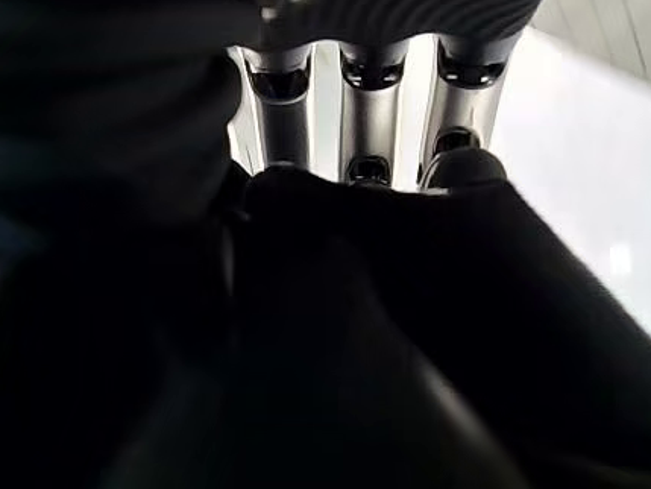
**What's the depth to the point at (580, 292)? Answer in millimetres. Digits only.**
75

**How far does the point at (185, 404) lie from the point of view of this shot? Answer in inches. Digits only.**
2.3

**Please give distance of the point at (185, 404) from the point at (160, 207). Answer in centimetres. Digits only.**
2.9

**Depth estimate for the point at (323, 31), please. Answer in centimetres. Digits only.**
8.1

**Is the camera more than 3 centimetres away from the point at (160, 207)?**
Yep

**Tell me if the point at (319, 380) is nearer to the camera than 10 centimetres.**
Yep

